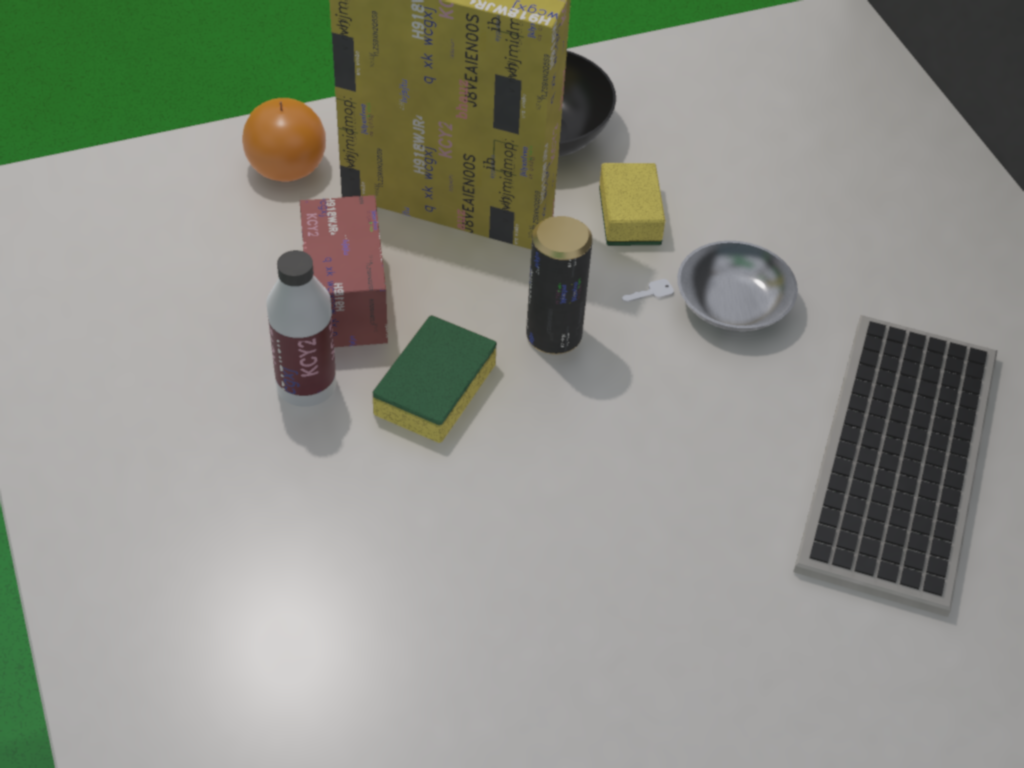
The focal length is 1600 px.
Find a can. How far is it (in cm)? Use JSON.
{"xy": [558, 284], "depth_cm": 141.2}
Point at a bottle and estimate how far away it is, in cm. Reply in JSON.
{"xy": [301, 332], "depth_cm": 136.2}
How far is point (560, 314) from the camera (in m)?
1.441
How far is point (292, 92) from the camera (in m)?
3.163
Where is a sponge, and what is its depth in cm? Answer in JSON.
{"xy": [631, 204], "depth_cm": 157.2}
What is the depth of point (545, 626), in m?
1.300
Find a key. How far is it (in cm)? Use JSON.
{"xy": [653, 290], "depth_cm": 154.1}
